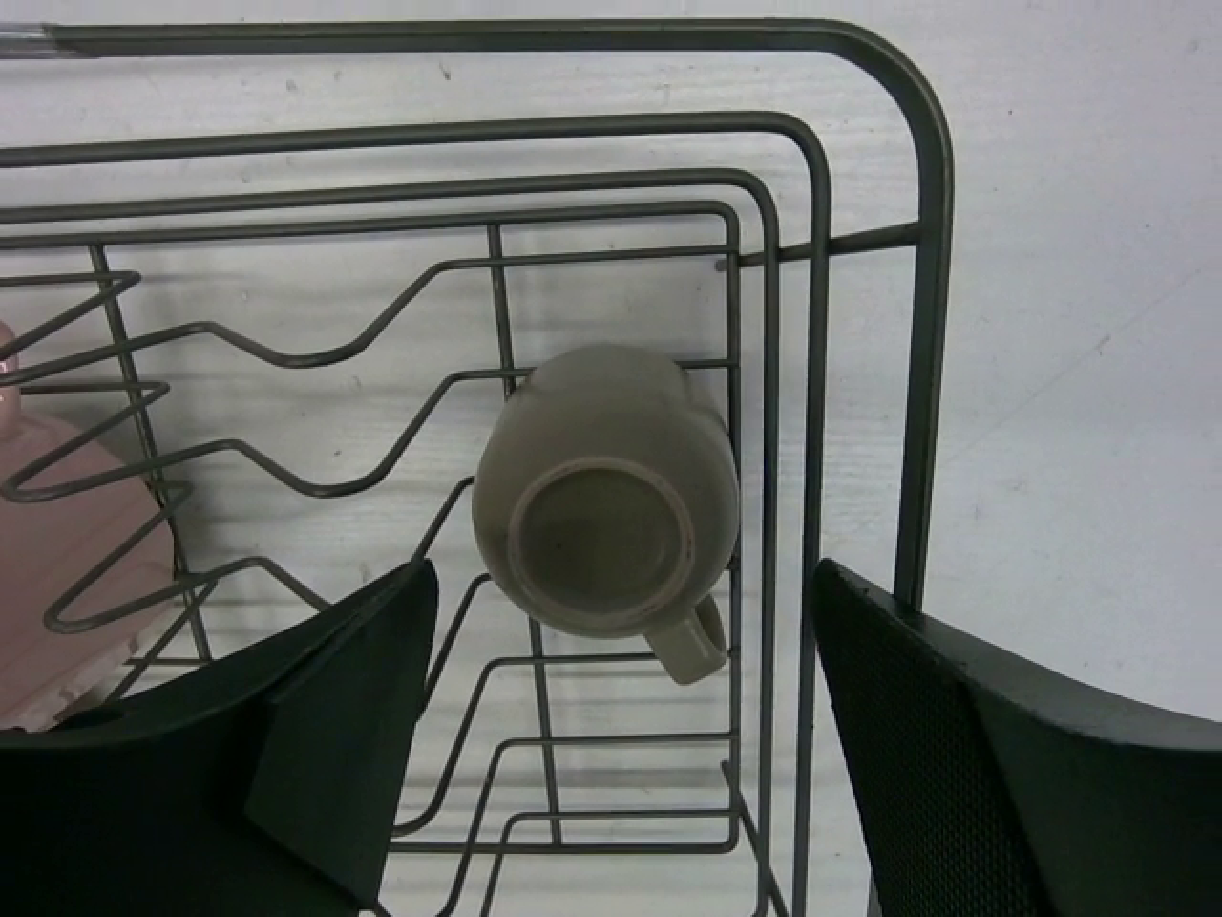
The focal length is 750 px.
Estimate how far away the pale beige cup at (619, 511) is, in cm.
16.8
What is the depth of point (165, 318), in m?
0.231
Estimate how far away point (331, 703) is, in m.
0.097
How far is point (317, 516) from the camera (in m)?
0.249
